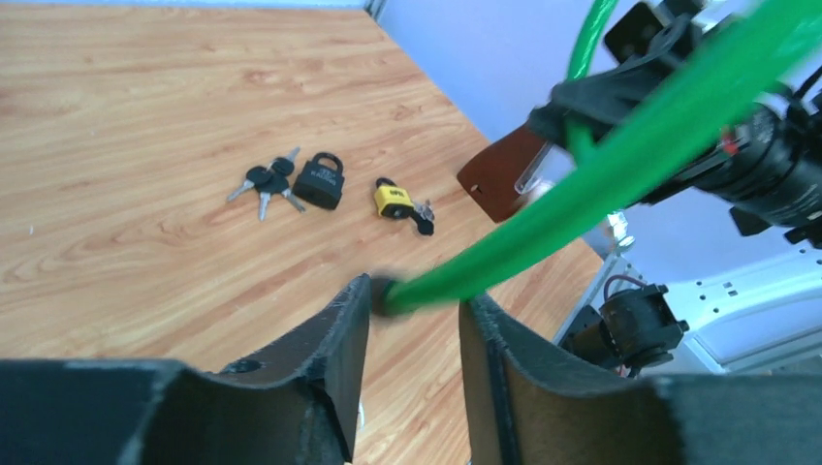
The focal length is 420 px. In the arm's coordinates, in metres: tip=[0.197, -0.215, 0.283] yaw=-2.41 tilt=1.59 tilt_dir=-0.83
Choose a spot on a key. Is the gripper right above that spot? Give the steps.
Key: pixel (258, 174)
Going straight down, the gripper lands at: (259, 452)
Error right in the picture ≈ -0.074 m
Error up in the picture ≈ 0.280 m
Picture right, in the arm's axes = (cos(yaw), sin(yaw)) = (cos(-2.41), sin(-2.41)) = (-0.744, -0.668)
Picture up, in the arm's axes = (-sin(yaw), cos(yaw)) = (0.668, -0.744)
Move = error right × picture right + error up × picture up = -0.074 × (-0.744, -0.668) + 0.280 × (0.668, -0.744) = (0.242, -0.159) m
Goal = tip + move = (0.197, -0.215) + (0.242, -0.159) = (0.439, -0.374) m
Length of the move = √(0.242² + (-0.159)²) = 0.290 m
Lined up (within 0.02 m)? 0.290 ≥ 0.02, so no
